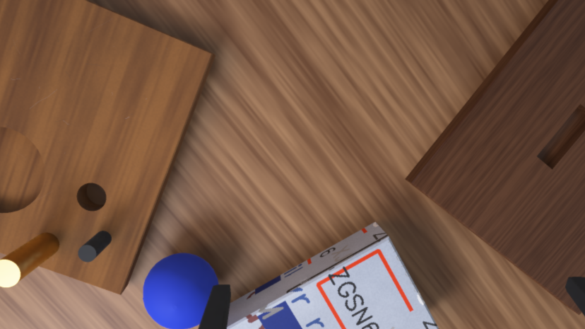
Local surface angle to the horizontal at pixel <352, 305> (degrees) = 0
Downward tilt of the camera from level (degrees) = 81
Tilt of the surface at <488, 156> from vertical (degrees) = 90
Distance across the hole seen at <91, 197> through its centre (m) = 0.012
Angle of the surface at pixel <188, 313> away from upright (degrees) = 67
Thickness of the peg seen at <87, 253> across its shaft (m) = 0.007
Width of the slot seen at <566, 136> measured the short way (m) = 0.009
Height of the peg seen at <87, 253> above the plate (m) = 0.018
